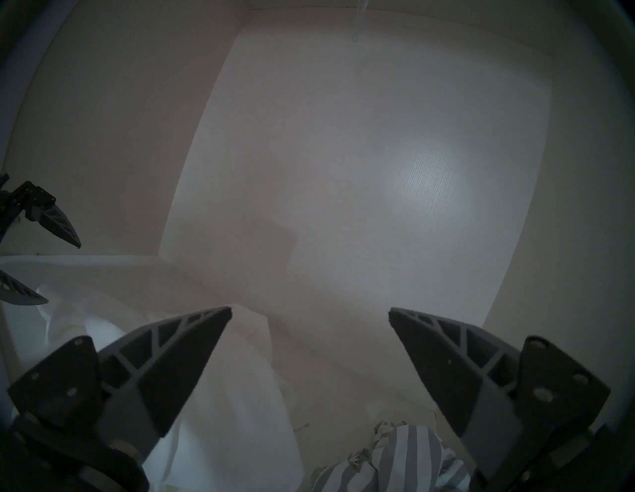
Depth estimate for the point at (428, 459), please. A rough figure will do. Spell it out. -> nine inches
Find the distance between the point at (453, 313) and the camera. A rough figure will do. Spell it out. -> nineteen inches
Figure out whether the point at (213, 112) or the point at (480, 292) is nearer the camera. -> the point at (480, 292)
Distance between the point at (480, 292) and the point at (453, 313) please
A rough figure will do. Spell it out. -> three inches
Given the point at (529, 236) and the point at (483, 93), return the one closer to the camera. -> the point at (529, 236)
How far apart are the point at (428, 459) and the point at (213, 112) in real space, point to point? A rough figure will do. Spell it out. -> thirty-seven inches
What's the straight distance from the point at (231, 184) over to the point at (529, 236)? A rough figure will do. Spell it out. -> twenty-nine inches
